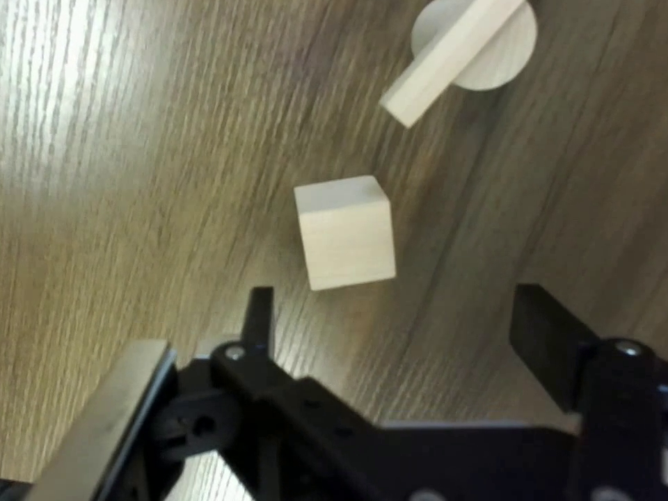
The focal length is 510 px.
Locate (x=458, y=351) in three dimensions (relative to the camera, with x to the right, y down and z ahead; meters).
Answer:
(0.056, 0.046, 0.232)

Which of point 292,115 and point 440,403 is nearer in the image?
point 292,115

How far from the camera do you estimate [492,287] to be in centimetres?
22.0

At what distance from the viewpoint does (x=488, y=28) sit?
136 millimetres

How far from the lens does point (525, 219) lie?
0.209 m

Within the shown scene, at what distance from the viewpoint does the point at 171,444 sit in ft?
0.346

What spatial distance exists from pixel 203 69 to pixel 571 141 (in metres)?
0.138

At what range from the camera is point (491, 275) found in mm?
218

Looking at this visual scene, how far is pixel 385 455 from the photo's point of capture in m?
0.078

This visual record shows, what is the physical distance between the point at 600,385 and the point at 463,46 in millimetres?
90

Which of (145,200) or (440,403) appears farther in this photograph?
(440,403)

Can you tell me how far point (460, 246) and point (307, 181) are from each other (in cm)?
6.9

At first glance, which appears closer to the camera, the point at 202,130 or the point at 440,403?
the point at 202,130

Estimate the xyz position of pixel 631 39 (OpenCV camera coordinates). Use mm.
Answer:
(105, -75, 186)

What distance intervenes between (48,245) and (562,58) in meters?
0.202

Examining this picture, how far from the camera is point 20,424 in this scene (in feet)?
0.735

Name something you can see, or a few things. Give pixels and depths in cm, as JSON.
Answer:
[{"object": "thin stick", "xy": [453, 60], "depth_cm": 13.9}, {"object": "short cylinder", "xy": [499, 60], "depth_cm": 14.8}, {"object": "wooden cube", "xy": [348, 240], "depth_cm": 17.0}]

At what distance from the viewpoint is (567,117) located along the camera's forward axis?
7.63 inches
